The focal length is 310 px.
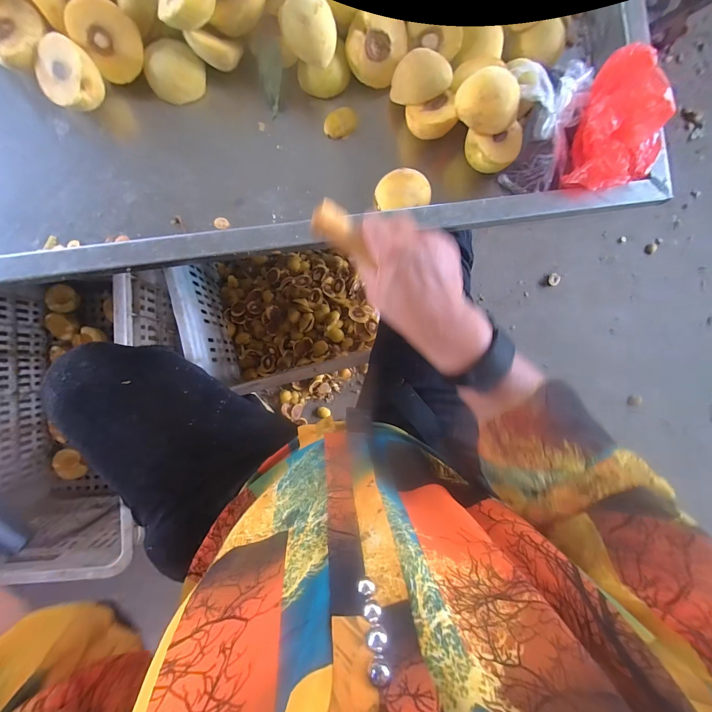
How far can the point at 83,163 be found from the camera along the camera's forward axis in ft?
1.168

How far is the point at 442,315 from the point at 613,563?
18.9 centimetres

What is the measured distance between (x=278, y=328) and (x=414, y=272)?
47.1 cm

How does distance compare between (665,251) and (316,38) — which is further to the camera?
(665,251)

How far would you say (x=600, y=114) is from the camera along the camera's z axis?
322mm

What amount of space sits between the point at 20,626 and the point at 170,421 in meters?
0.183

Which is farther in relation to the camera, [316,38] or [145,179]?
[145,179]

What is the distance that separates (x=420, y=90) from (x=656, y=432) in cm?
96.5

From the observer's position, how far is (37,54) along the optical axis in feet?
1.080

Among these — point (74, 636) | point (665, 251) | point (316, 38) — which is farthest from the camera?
point (665, 251)

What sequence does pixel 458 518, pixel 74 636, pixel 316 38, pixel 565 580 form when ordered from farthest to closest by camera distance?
pixel 316 38 → pixel 74 636 → pixel 458 518 → pixel 565 580

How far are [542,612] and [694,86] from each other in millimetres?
1371

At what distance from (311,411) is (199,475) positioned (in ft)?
1.328

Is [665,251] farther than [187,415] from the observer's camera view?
Yes

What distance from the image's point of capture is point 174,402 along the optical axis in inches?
14.35

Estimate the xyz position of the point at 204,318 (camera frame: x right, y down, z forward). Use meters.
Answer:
(-0.264, -0.066, 0.542)

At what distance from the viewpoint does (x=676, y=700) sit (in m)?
0.121

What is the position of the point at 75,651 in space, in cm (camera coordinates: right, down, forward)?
(-23.0, 24.2, 25.6)

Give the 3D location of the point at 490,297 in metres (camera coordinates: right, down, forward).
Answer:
(0.340, -0.149, 0.786)

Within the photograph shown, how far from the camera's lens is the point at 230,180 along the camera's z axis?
1.210 ft

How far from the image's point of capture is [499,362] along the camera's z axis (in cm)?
23.1

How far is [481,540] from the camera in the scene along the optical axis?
0.684 ft

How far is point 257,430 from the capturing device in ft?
1.330
